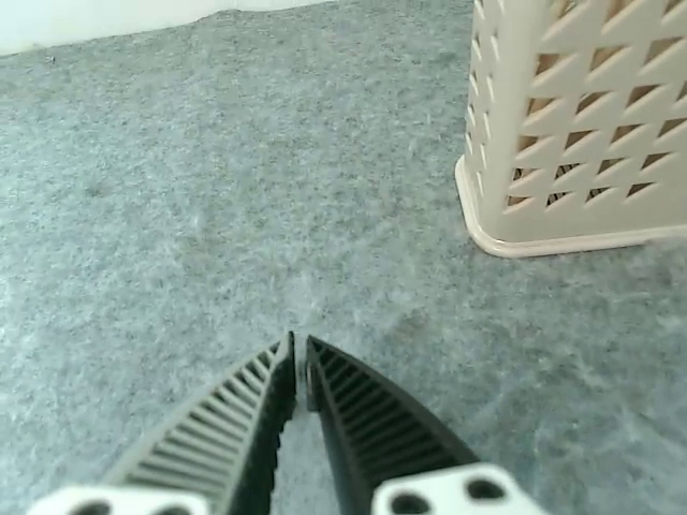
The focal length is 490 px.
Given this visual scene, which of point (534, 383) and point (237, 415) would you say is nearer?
point (237, 415)

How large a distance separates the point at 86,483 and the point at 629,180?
0.21 m

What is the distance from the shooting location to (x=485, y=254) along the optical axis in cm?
19.6

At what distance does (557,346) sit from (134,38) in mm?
315

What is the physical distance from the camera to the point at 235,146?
9.94 inches

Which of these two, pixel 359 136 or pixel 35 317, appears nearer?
pixel 35 317

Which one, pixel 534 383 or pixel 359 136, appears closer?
pixel 534 383

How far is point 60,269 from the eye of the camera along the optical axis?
21.8 cm

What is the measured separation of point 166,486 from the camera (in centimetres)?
7.8

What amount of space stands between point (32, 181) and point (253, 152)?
117 mm

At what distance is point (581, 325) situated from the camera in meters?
0.17

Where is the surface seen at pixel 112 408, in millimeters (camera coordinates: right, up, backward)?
(-80, -56, -178)

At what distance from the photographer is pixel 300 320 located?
189 mm

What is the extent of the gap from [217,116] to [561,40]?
18.6 centimetres

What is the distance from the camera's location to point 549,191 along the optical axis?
6.75 inches

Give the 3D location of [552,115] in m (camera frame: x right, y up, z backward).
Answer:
(0.066, 0.041, -0.149)

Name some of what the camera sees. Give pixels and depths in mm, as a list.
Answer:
- basket (580, 141): 157 mm

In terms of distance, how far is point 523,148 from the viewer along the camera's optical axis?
0.526 feet
